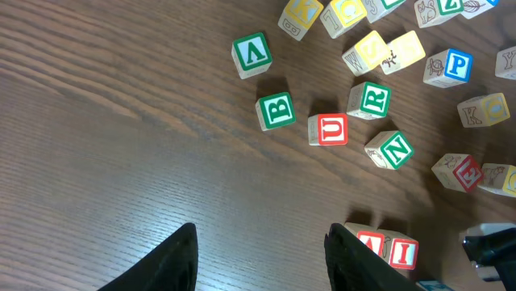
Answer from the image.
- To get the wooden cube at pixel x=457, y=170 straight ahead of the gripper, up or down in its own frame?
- For pointing at the wooden cube at pixel x=457, y=170, the required vertical shift in the gripper frame is down.
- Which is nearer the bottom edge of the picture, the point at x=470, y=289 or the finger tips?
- The point at x=470, y=289 is nearer the bottom of the picture than the finger tips.
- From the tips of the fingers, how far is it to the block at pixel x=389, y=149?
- The fingertips are 21.5 centimetres from the block at pixel x=389, y=149.
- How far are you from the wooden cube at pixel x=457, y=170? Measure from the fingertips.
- roughly 27.5 centimetres
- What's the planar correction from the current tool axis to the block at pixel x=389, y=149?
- The sideways and vertical offset from the gripper's axis to the block at pixel x=389, y=149 is 13.1 centimetres to the right and 4.7 centimetres down.
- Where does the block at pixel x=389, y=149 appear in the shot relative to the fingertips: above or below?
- The block at pixel x=389, y=149 appears above the fingertips in the shot.
